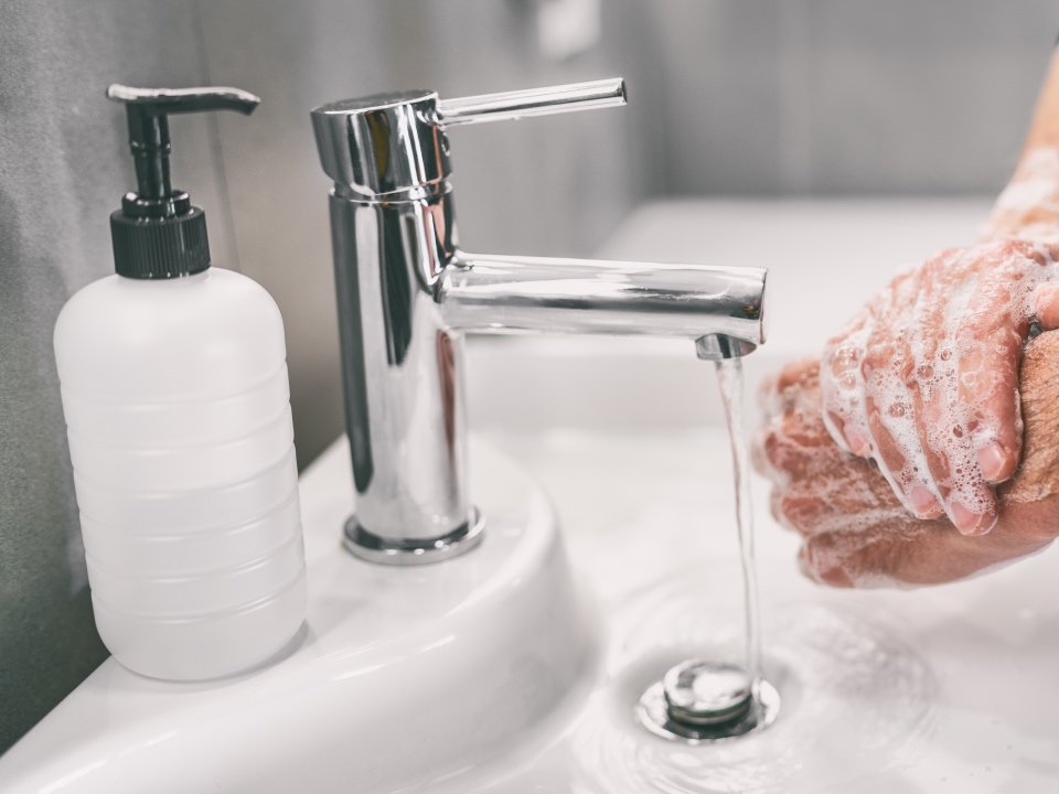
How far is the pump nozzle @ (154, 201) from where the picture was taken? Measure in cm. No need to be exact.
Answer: about 51 centimetres
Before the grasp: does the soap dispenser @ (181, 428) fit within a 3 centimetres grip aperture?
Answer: no
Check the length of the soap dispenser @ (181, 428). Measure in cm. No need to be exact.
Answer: about 18 centimetres
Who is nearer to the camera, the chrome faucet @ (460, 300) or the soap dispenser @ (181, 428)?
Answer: the soap dispenser
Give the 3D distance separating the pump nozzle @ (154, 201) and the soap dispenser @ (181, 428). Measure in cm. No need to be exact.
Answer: about 7 centimetres
